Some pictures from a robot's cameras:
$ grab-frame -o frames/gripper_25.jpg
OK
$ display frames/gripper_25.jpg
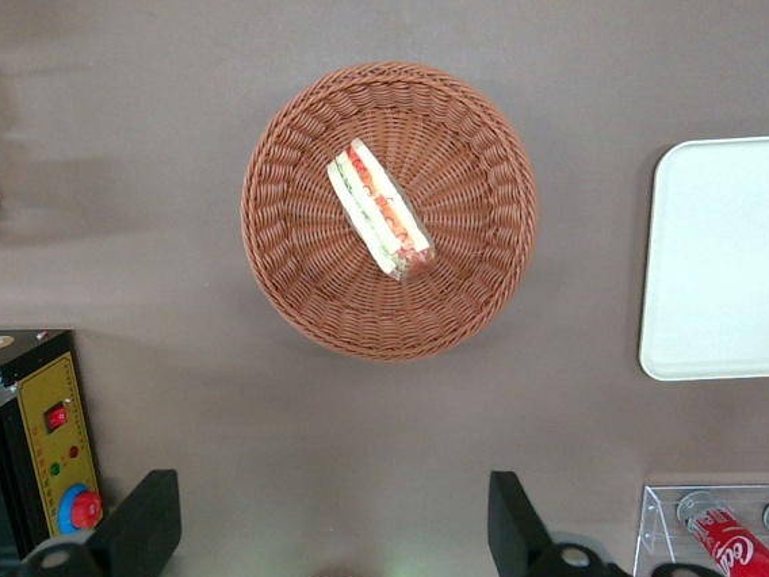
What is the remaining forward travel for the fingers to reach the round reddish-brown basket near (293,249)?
426 mm.
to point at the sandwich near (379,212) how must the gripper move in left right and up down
Right 16 mm, then up 88 mm.
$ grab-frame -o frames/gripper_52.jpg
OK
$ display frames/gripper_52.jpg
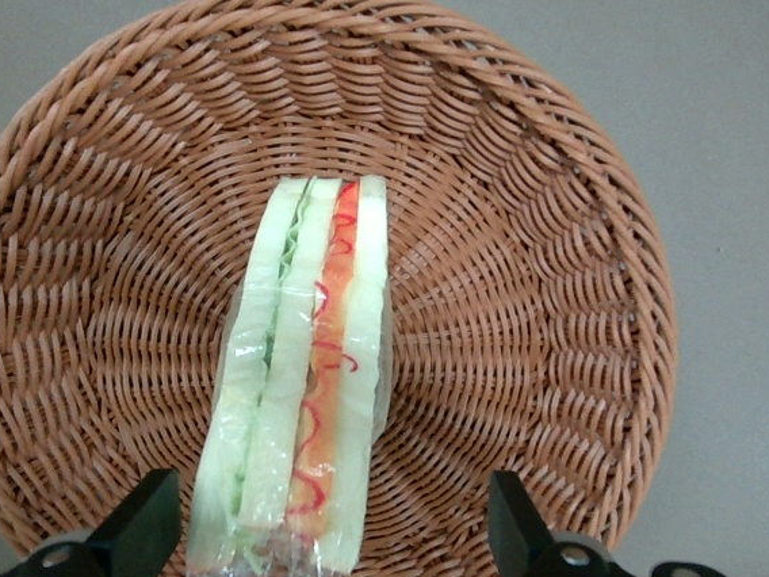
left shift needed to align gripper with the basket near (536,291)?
No.
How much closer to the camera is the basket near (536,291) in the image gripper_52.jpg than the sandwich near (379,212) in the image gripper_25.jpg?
227 mm.
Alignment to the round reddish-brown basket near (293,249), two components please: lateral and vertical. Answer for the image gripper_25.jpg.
Left 78 mm, then up 49 mm.
